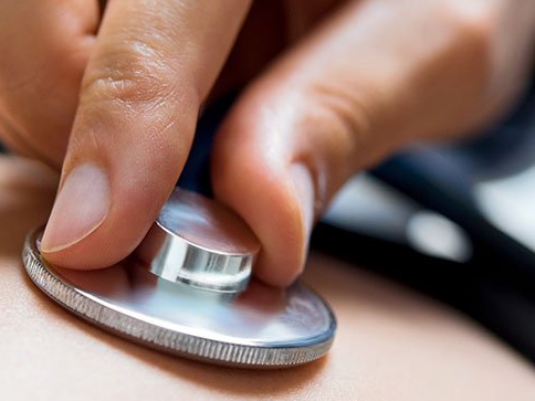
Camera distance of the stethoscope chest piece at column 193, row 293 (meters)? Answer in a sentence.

The depth of the stethoscope chest piece at column 193, row 293 is 0.228 m.

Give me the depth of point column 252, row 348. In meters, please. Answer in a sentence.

From the lens, point column 252, row 348 is about 0.216 m away.

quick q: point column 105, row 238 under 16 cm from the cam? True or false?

False.

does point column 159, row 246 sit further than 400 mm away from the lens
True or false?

False.

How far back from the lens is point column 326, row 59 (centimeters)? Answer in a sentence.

Seen from the camera, point column 326, row 59 lies at a depth of 27.7 cm.

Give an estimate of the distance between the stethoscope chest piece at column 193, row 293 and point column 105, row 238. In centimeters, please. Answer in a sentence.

Between the stethoscope chest piece at column 193, row 293 and point column 105, row 238, the distance is 1.5 cm.

